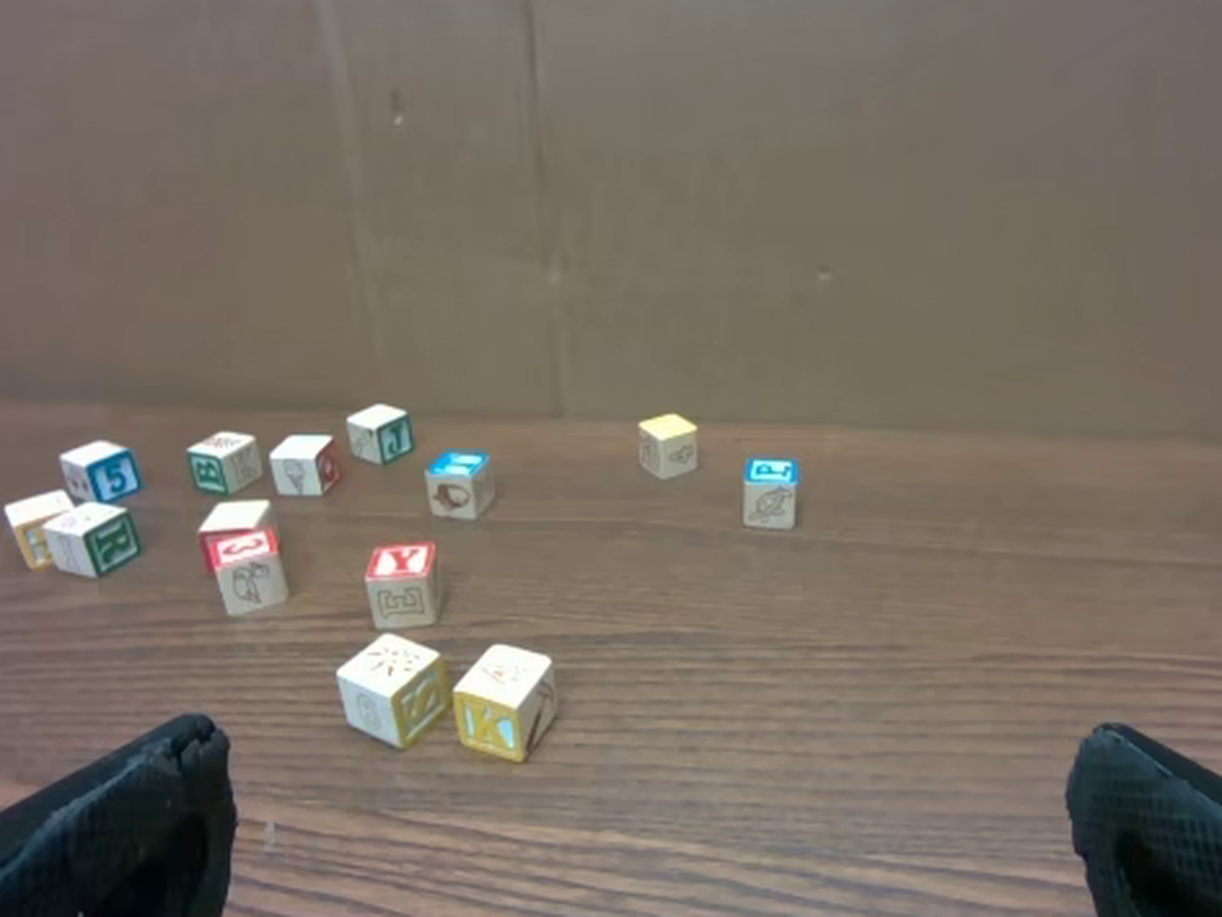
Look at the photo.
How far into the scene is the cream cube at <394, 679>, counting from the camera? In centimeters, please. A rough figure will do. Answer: 33 centimeters.
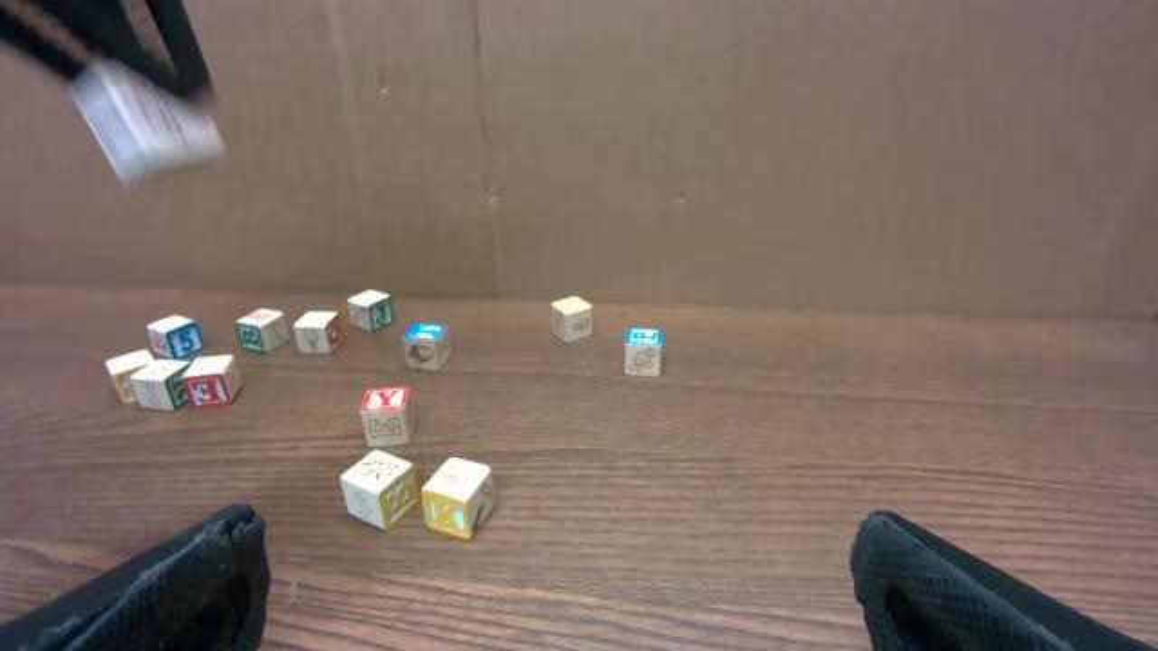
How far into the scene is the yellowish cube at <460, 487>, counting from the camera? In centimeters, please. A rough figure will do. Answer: 33 centimeters.
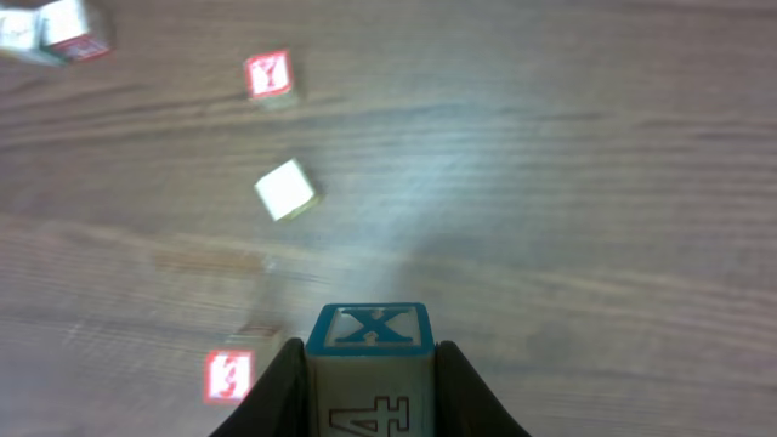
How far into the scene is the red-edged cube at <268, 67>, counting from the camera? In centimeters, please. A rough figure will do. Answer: 28 centimeters.
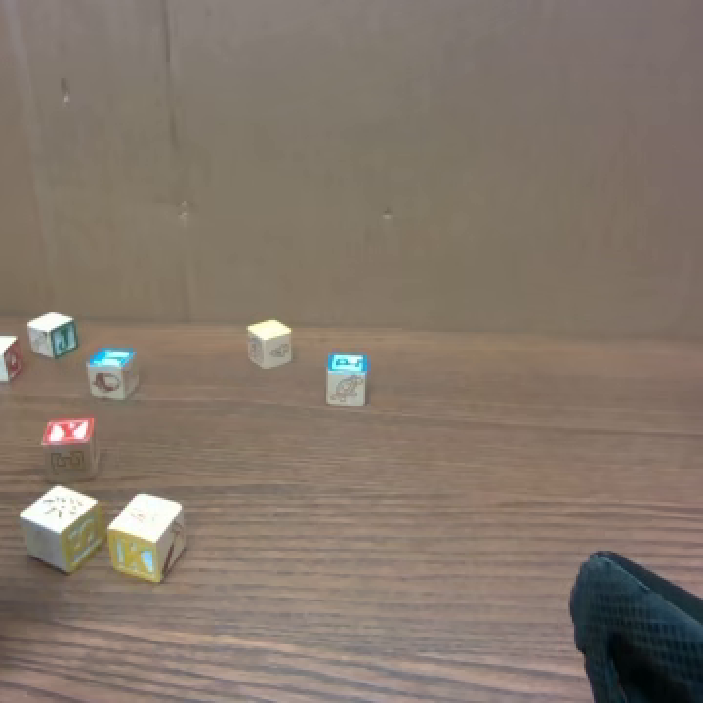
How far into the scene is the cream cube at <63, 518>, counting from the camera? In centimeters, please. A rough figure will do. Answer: 34 centimeters.
